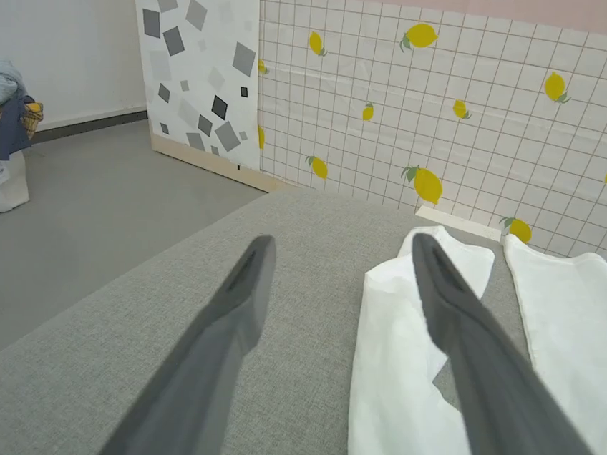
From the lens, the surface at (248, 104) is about 116.8 cm away.
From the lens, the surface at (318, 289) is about 32.1 cm away.
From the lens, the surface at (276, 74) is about 106.6 cm away.
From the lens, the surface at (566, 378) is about 24.0 cm away.
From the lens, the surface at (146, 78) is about 136.8 cm away.
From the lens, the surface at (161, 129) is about 145.9 cm away.
